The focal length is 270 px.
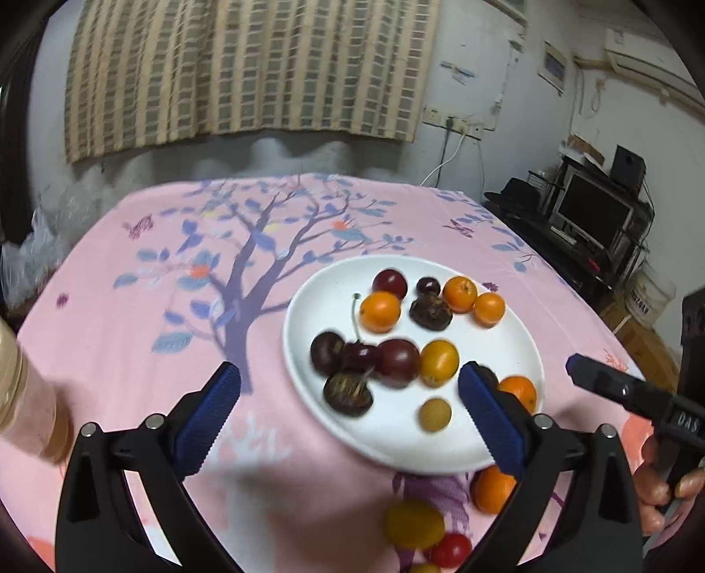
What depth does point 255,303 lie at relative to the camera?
0.911 ft

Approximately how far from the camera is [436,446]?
0.577 ft

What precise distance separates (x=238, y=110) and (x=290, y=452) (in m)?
0.909

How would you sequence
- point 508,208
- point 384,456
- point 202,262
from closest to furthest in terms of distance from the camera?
point 384,456, point 202,262, point 508,208

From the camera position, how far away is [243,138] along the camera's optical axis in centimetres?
84.2

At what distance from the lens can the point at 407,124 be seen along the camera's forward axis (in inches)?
33.39

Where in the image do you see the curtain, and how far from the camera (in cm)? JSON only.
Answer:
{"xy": [247, 66], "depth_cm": 59.5}

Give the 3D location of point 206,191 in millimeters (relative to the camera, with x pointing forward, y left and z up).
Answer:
(485, 298, 205)

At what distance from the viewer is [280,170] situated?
96.5 centimetres

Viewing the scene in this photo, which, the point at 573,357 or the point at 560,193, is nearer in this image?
the point at 573,357

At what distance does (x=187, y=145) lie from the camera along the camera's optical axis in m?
0.785

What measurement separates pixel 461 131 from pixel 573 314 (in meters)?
1.049

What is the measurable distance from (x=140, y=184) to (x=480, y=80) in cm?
155.2

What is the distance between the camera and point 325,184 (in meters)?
0.558

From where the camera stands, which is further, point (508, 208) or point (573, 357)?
point (508, 208)

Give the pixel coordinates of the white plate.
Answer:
(309,335)

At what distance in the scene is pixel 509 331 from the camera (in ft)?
0.893

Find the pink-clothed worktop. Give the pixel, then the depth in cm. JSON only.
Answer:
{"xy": [132, 309], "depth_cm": 23.4}

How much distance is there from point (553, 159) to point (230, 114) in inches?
65.84

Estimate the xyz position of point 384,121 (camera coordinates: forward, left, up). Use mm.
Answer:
(852, -130, 618)
